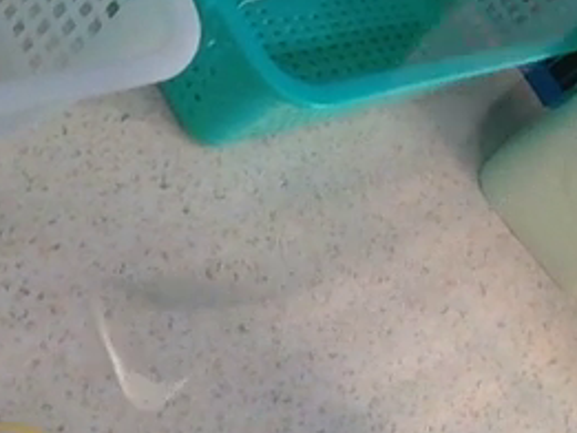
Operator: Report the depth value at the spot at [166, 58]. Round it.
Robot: 35 cm
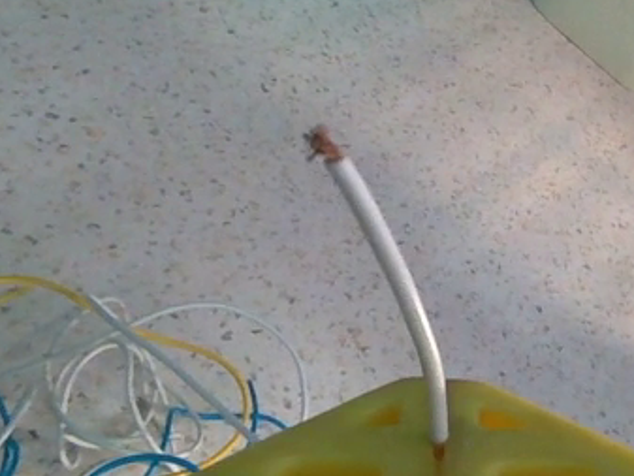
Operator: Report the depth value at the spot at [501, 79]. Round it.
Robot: 44 cm
